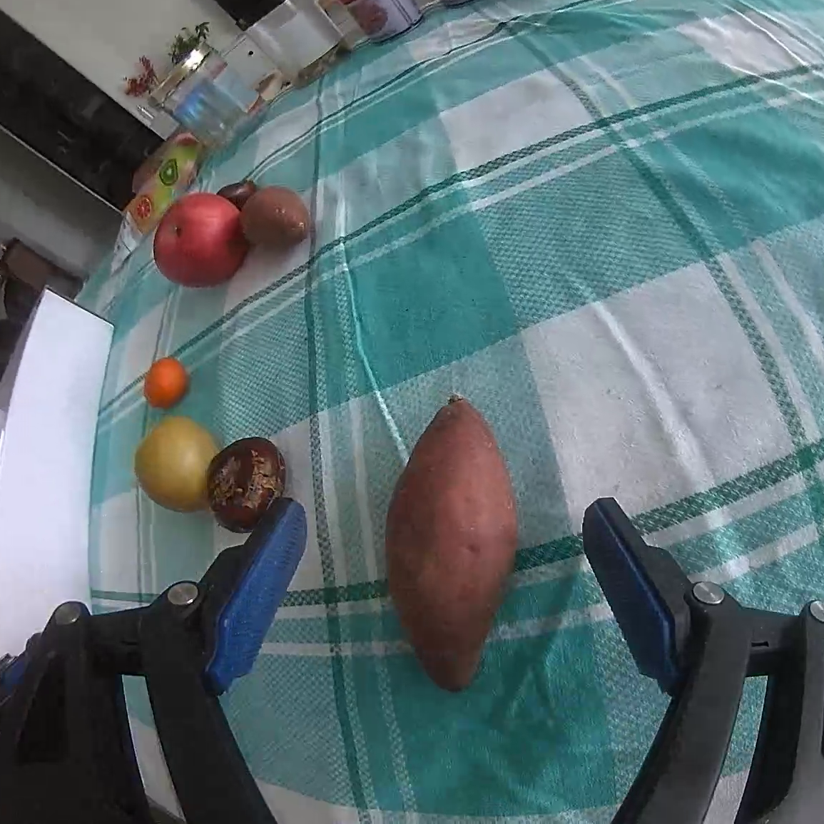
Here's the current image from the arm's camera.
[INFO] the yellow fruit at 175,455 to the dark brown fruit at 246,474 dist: 46 millimeters
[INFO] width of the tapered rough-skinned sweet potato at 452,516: 38 millimeters
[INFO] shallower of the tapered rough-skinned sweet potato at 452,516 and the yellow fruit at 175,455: the tapered rough-skinned sweet potato
